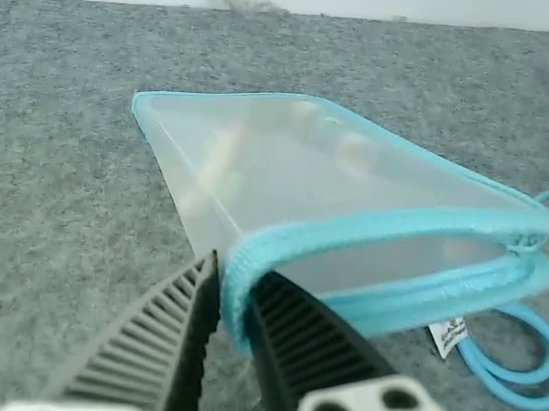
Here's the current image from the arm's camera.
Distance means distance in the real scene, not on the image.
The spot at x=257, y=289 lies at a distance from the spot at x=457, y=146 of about 24.3 centimeters.
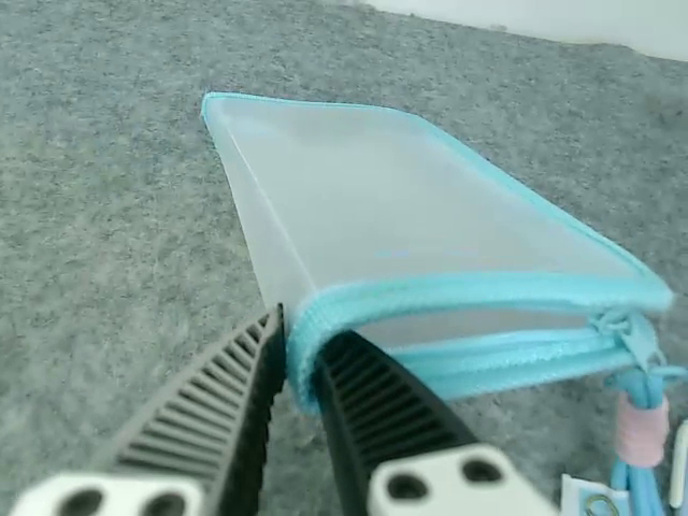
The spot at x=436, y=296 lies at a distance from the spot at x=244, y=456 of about 6.1 centimeters.
